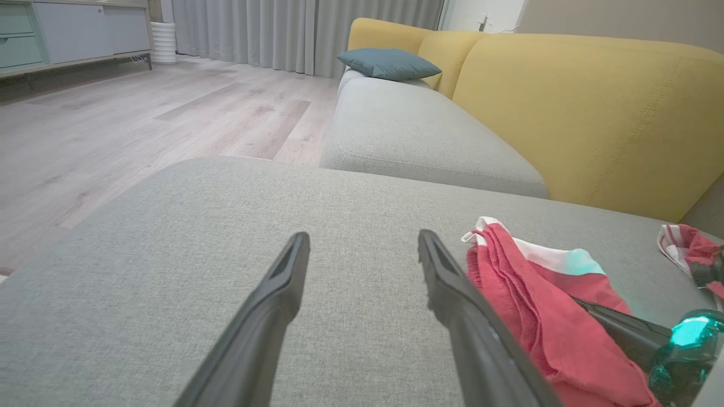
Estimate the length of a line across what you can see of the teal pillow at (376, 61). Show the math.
True size ≈ 65.9 cm
Edges: (337, 57), (440, 70)
Size in pixels = sqrt((440 - 337)^2 + (70 - 57)^2) = 104 px
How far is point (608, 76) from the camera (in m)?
0.602
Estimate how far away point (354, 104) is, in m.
0.934
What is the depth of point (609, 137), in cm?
58.2
